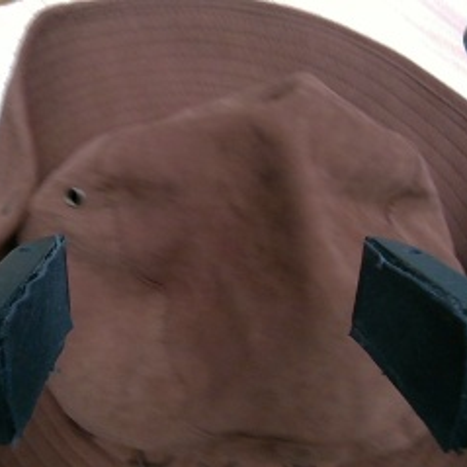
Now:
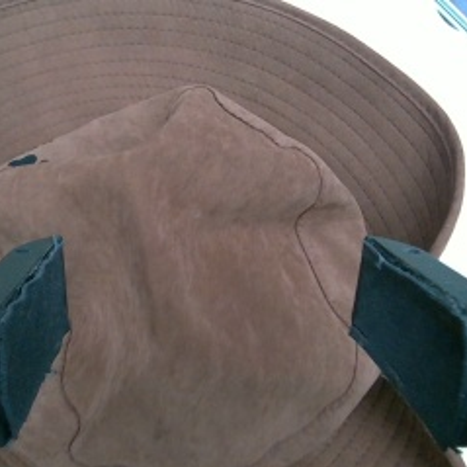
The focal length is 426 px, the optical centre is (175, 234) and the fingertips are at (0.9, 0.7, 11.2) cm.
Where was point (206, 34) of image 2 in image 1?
[273, 52]
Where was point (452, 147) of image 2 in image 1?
out of view
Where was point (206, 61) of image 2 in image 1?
[271, 76]
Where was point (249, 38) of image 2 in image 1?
[314, 57]
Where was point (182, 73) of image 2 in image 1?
[249, 85]
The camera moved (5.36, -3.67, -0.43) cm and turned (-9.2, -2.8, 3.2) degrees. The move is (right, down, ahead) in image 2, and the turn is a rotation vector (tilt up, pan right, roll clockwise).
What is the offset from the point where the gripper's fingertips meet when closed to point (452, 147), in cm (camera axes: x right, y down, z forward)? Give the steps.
In image 1: out of view, so can't triangulate
Depth ≈ 20.9 cm
Right of the camera = (x - centre x) × depth / focal length = (452 - 175) × 20.9 / 426 = 13.6 cm
Down from the camera = (y - centre y) × depth / focal length = (147 - 234) × 20.9 / 426 = -4.3 cm
Offset = (right, down, depth) - fingertips = (13.6, -4.3, 20.9) - (0.9, 0.7, 11.2) = (12.7, -5.0, 9.7) cm
Between the fingers? no
